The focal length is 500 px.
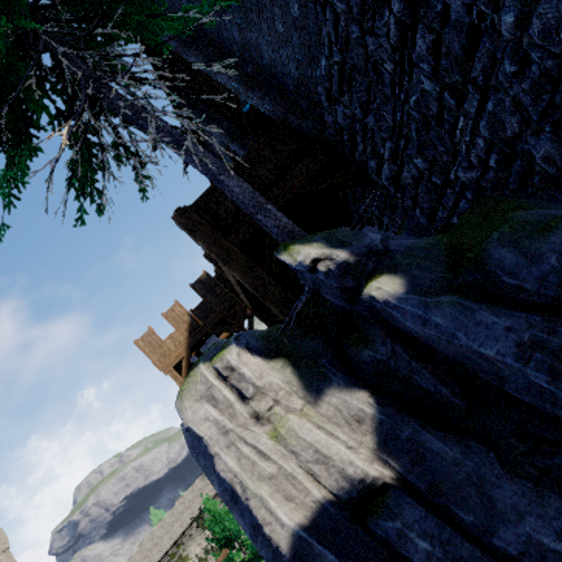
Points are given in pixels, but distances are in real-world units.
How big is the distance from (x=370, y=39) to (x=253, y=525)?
16.6ft

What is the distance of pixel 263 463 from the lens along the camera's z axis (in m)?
4.37

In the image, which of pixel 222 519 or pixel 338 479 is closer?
pixel 338 479

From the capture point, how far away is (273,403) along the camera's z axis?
4813mm

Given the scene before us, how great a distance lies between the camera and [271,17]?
7.69 meters

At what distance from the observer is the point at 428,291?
364cm

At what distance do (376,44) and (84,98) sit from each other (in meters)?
3.74

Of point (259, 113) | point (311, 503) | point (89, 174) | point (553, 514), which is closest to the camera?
point (553, 514)

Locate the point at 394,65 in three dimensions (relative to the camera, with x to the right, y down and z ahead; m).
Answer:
(1.36, -2.61, 5.60)

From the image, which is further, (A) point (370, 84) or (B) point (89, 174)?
(B) point (89, 174)

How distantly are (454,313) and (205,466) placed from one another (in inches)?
108

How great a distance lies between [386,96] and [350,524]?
496 cm

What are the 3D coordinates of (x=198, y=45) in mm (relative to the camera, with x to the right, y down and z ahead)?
(-1763, -5107, 10116)

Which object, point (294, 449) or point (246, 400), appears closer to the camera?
point (294, 449)

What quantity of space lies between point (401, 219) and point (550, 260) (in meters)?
6.33

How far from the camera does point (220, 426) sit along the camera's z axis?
186 inches

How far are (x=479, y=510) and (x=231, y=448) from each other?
2030 mm

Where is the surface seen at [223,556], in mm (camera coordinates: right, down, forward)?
(-3717, 17976, 36386)

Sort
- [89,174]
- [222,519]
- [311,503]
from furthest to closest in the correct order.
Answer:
[222,519], [89,174], [311,503]

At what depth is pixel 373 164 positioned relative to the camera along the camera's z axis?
25.4 ft

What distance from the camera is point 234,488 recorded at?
434 centimetres

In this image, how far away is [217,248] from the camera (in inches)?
333

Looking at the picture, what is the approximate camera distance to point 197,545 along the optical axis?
57650 mm
